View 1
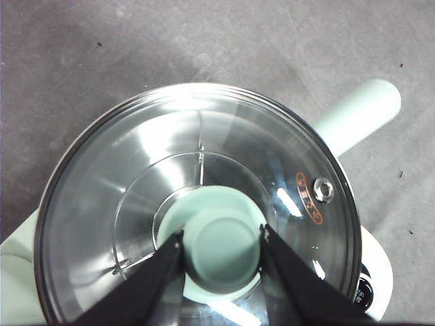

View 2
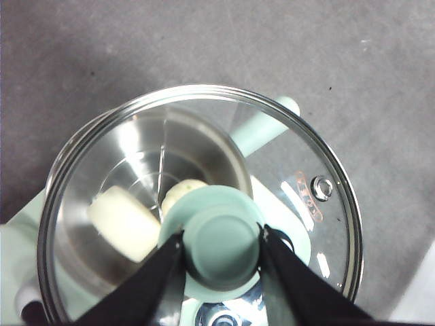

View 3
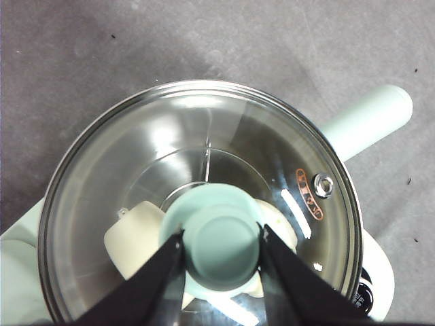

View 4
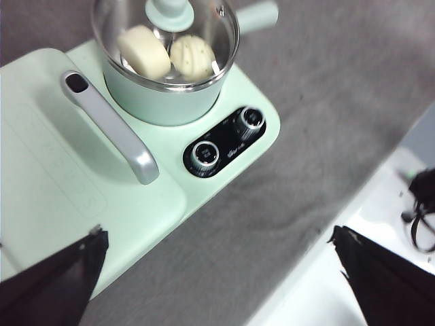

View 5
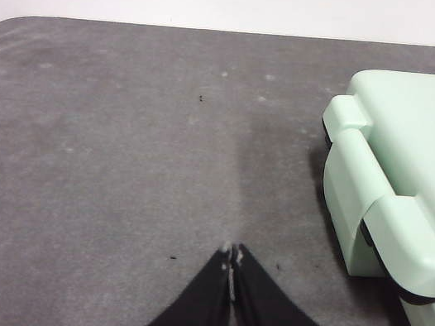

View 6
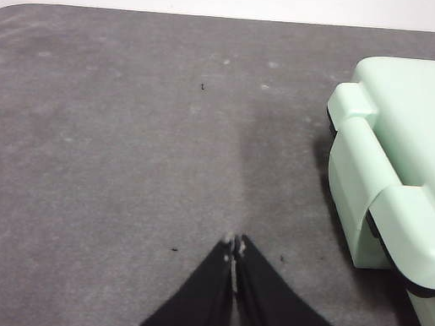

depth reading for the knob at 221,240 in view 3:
107 millimetres
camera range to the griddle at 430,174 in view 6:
202 millimetres
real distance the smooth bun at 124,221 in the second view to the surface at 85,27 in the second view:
291 millimetres
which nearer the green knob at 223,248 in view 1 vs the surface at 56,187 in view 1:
the green knob at 223,248 in view 1
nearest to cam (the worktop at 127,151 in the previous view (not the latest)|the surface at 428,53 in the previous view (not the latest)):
the worktop at 127,151 in the previous view (not the latest)
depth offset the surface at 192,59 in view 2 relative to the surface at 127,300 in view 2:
345 millimetres
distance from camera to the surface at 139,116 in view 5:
412 millimetres
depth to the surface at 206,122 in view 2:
188 millimetres
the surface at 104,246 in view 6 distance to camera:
261 millimetres
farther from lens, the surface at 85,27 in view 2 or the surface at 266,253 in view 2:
the surface at 85,27 in view 2
